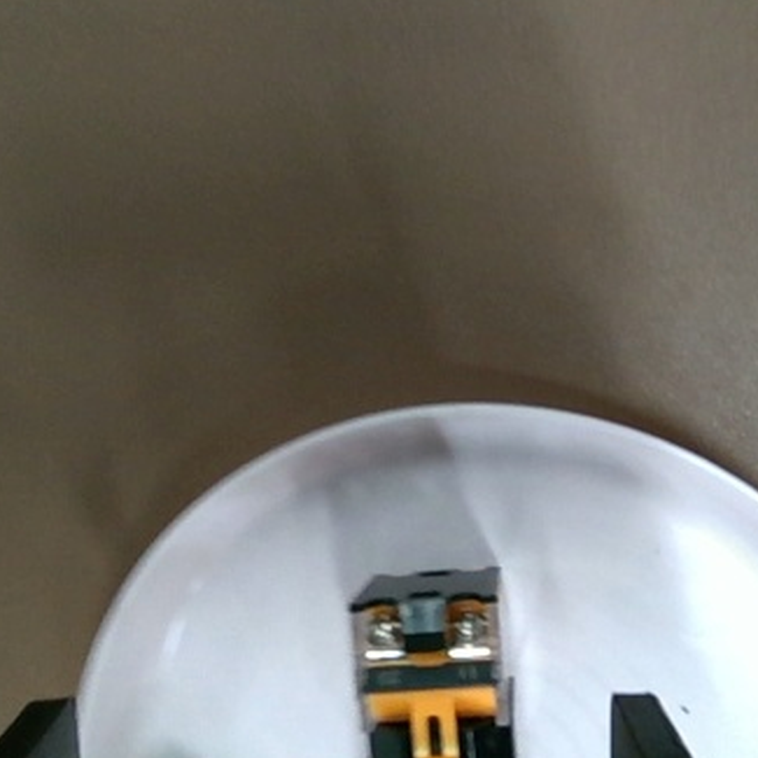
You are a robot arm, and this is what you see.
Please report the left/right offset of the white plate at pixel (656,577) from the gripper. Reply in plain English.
Taken left-right from the claw, the white plate at pixel (656,577) is located 6.5cm right.
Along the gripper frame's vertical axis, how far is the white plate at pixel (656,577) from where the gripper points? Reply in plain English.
To bring the jaws onto the white plate at pixel (656,577) vertically in the wrist view, the gripper should travel 1.5cm up.
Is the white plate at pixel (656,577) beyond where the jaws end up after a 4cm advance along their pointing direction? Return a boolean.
False
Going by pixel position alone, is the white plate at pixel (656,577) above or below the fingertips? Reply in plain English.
In the photo, the white plate at pixel (656,577) is above the fingertips.
